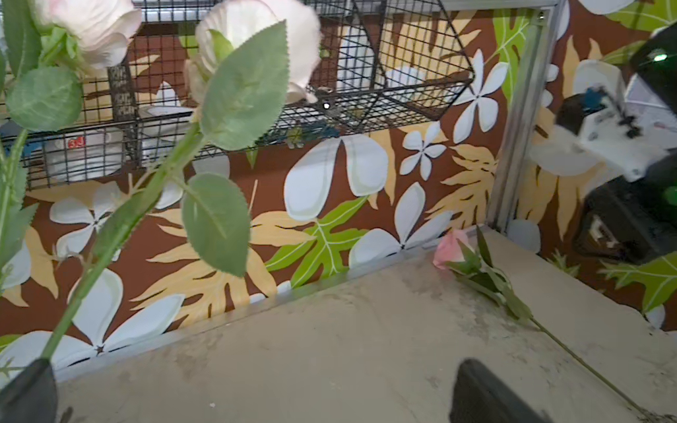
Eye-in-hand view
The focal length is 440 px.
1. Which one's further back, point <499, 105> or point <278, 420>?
Point <499, 105>.
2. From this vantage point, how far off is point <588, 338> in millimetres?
About 673 millimeters.
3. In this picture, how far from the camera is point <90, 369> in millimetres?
About 505 millimeters.
